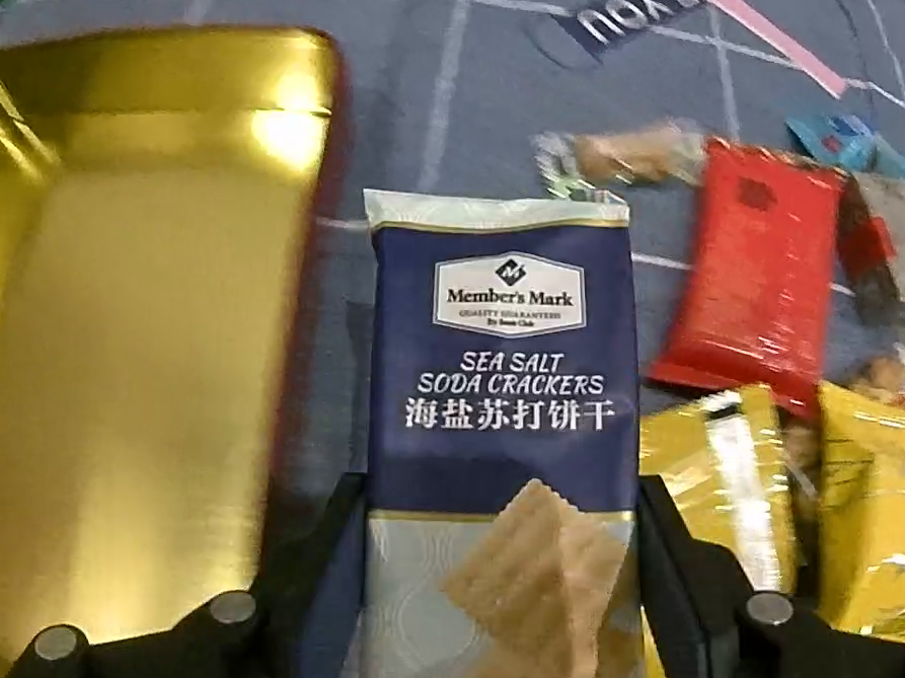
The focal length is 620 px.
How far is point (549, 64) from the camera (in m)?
0.251
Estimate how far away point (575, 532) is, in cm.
10.6
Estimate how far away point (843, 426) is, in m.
0.178
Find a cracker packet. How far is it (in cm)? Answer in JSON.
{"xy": [502, 602], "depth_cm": 10.2}
